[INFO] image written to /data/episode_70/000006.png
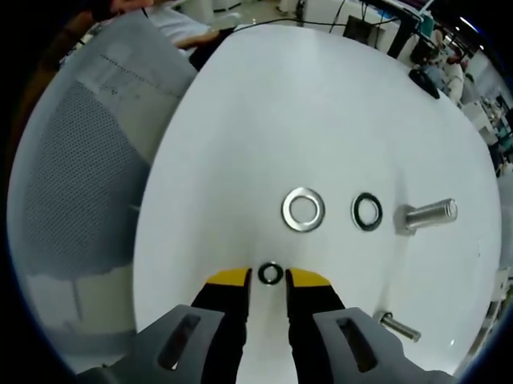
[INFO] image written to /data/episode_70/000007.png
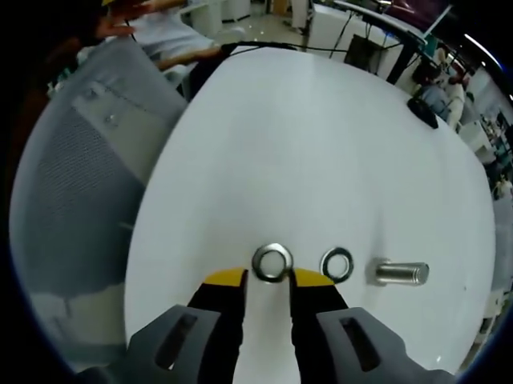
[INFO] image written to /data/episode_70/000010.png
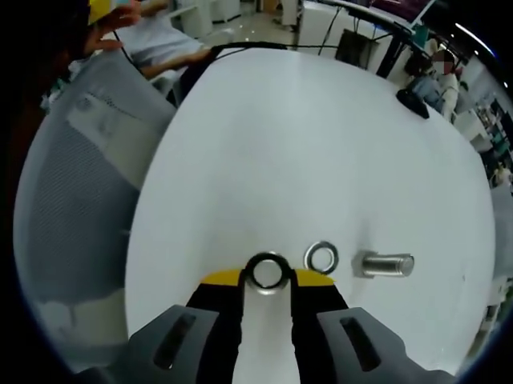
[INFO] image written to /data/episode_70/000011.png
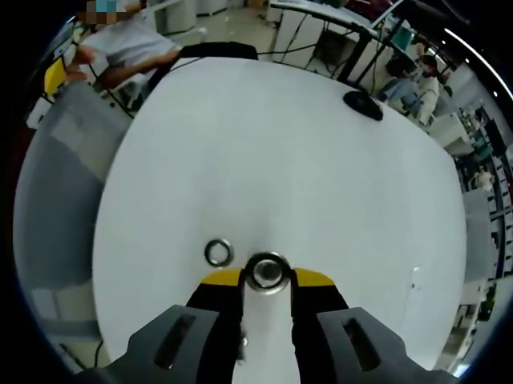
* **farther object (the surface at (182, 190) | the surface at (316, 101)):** the surface at (316, 101)
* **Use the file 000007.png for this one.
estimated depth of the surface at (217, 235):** 5.7 inches
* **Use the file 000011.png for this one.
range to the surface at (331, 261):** 7.9 inches
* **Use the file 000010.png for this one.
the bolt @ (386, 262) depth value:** 3.7 inches
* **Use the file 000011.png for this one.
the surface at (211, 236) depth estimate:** 7.5 inches
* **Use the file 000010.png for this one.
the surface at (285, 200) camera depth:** 6.6 inches
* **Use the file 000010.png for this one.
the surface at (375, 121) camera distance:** 8.2 inches
